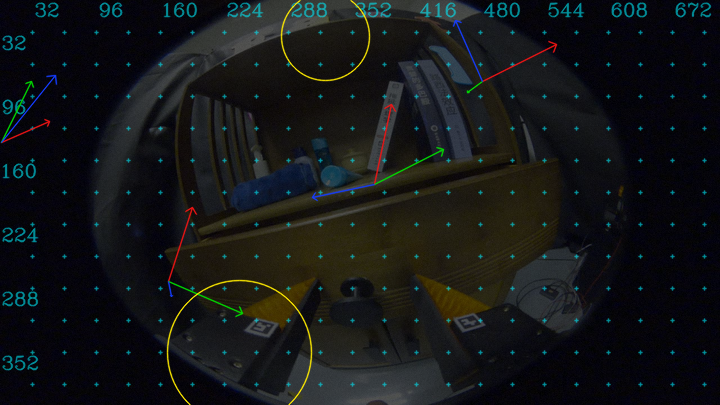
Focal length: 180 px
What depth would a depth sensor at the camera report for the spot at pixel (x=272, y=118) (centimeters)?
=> Around 49.1 cm.
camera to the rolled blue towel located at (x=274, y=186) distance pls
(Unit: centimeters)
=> Around 30.6 cm.
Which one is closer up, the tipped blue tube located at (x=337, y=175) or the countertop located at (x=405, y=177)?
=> The countertop.
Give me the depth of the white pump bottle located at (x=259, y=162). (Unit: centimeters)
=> Around 43.5 cm.
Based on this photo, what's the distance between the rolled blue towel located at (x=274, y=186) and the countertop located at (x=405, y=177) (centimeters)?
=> Around 23.3 cm.
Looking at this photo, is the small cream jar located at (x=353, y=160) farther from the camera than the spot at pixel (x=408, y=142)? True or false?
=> False.
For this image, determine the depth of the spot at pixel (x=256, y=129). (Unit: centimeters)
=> Around 47.6 cm.
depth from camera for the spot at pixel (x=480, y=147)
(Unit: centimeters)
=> Around 28.2 cm.
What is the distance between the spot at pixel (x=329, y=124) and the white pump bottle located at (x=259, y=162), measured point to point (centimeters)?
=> Around 25.4 cm.
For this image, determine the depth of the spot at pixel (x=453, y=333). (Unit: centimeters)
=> Around 6.3 cm.
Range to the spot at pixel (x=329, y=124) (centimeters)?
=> Around 51.0 cm.
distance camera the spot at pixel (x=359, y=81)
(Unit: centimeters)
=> Around 47.5 cm.
